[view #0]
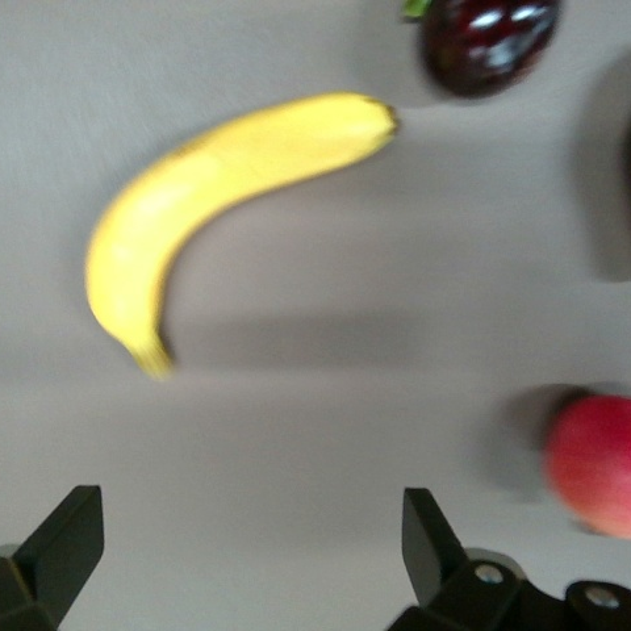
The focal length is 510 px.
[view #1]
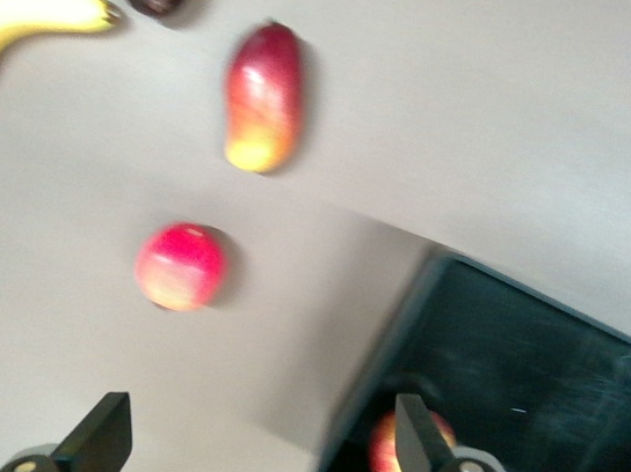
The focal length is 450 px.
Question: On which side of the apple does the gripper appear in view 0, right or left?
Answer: left

